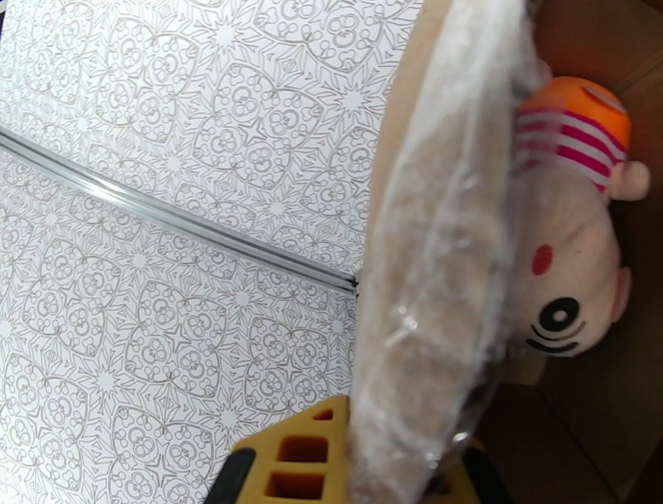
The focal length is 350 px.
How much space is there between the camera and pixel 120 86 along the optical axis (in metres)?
0.41

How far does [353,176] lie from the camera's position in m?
0.57

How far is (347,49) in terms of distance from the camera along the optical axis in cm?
41.5

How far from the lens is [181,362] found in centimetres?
48.2

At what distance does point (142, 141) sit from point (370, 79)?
38.7 cm

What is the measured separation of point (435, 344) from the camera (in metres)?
0.05

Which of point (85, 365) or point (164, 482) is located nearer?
point (164, 482)

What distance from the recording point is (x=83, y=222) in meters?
0.48

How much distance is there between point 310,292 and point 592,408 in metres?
0.61

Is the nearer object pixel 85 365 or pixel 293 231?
pixel 85 365

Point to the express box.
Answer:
(580,33)

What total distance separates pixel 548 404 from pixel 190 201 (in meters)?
0.62

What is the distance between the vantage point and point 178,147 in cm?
51.1

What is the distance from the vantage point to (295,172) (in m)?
0.56

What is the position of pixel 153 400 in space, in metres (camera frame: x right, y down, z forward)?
(-0.292, 0.240, 0.416)

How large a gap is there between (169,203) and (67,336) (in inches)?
12.72

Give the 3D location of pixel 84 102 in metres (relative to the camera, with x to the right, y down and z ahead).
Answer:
(-0.450, -0.235, 0.417)

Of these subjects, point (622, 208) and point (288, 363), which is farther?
point (288, 363)
